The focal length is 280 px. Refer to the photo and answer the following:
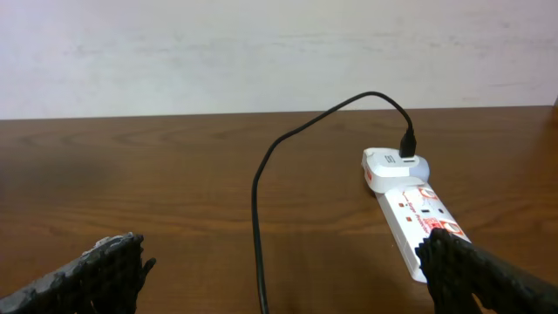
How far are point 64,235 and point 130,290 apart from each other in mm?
331

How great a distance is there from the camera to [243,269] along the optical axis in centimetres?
27.9

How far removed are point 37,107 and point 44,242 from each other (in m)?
0.46

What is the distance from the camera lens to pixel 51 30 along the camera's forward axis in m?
0.54

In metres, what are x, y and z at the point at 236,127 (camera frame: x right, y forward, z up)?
(-0.077, 0.555, 0.054)

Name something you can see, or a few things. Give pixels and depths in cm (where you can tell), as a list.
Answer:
- socket (410, 205): 31.2 cm
- cable (259, 253)

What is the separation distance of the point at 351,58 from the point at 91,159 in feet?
1.68

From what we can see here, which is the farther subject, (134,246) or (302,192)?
(302,192)

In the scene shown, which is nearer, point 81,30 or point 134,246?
point 134,246

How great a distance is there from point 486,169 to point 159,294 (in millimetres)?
454

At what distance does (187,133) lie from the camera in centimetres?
55.0

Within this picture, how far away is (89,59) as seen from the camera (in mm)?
571

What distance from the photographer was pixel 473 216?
1.079 feet

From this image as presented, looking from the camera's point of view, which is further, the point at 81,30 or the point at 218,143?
the point at 81,30

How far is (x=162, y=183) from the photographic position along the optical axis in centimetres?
41.2

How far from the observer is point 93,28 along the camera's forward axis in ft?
1.77

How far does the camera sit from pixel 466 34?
52.3cm

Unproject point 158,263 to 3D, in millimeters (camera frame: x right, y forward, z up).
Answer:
(-122, 291, -112)
